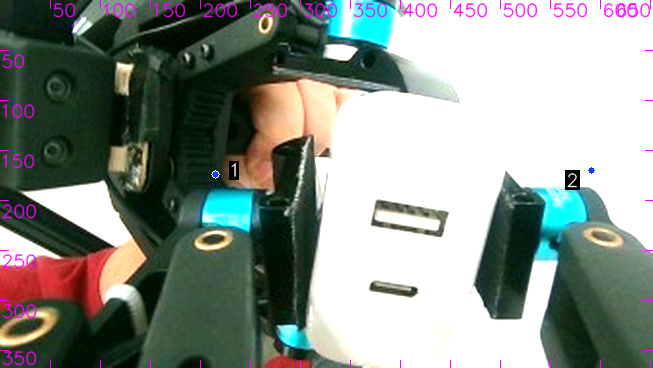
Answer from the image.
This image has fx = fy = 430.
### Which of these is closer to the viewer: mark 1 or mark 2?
mark 1

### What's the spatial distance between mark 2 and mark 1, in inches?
about 6.4 in

